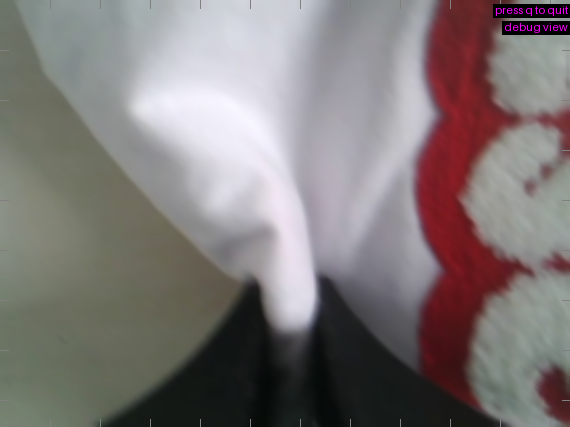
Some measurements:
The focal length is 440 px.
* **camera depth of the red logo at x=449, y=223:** 4.5 inches
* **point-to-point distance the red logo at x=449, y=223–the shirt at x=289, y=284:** 1.8 inches
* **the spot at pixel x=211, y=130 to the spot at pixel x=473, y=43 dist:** 2.8 inches
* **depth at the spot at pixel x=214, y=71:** 4.6 inches
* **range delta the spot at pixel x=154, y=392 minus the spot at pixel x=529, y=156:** -1.6 inches
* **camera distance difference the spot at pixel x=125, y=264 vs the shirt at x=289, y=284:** 1.3 inches
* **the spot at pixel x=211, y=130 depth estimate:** 4.5 inches
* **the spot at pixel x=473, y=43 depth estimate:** 4.4 inches
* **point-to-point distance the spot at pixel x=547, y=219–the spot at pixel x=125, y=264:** 4.6 inches
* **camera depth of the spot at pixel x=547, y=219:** 4.3 inches
